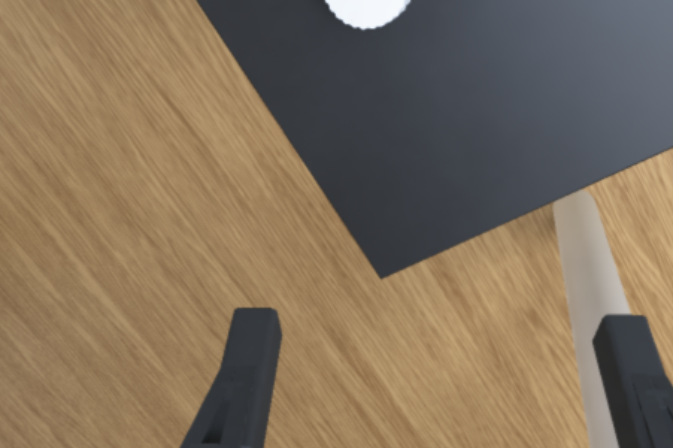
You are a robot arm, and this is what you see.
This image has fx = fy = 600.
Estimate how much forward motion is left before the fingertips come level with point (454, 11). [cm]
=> approximately 25.4 centimeters
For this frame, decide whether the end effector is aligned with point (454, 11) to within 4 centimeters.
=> nope
